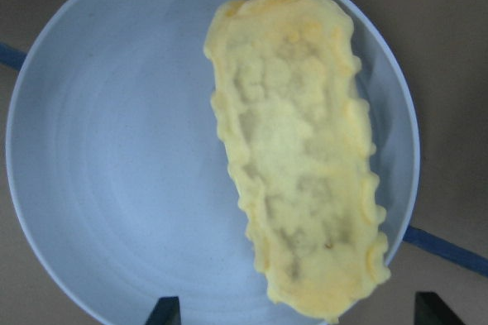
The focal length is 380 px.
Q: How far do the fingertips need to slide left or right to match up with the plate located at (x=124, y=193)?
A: Left: 89 mm.
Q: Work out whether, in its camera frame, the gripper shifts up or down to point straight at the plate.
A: Up.
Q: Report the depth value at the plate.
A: 209 mm.
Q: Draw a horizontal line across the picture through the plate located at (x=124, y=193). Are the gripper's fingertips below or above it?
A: Below.
